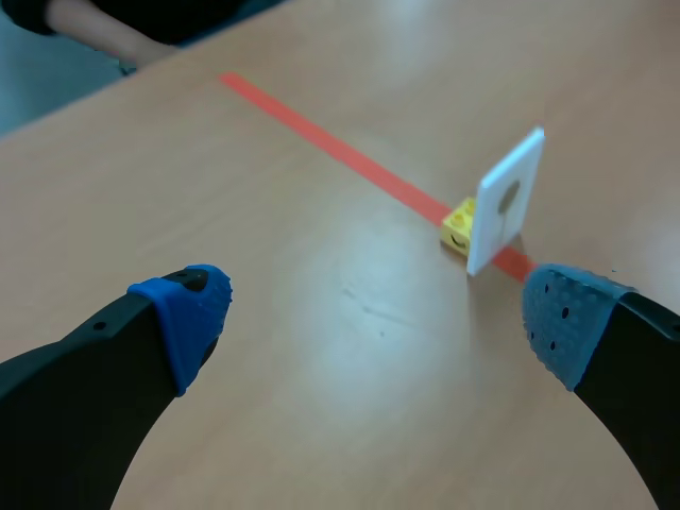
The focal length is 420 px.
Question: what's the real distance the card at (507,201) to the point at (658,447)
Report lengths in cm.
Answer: ~19.0cm

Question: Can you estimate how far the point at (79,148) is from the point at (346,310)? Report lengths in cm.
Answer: ~32.7cm

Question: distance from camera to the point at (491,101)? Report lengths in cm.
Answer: ~38.6cm

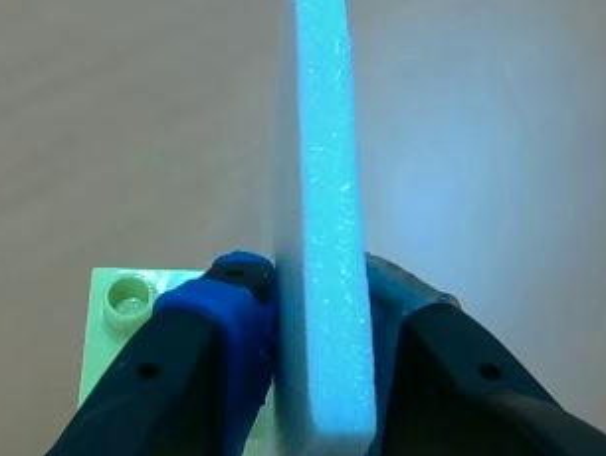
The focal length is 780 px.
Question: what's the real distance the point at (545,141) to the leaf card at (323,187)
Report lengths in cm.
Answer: ~14.7cm

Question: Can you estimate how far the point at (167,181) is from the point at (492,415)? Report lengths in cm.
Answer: ~15.7cm

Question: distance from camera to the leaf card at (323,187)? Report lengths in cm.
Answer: ~9.5cm

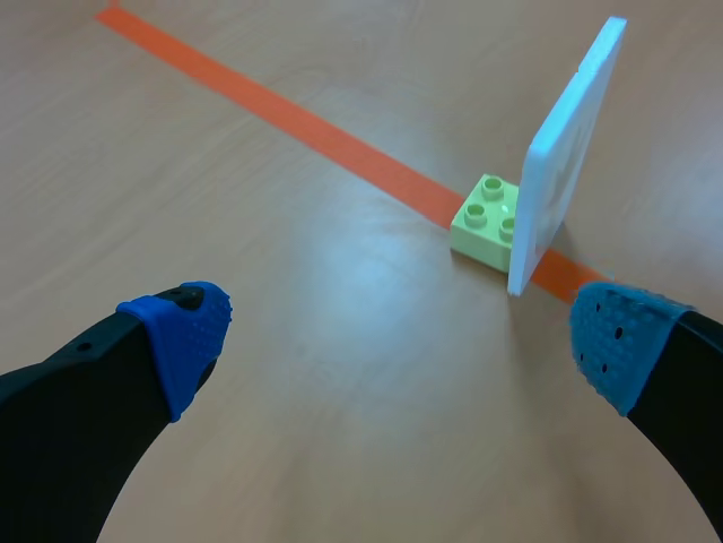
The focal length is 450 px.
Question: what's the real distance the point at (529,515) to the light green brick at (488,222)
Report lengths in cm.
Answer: ~10.9cm

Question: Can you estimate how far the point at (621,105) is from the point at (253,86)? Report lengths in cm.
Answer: ~20.5cm

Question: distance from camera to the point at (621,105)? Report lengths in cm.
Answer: ~22.6cm

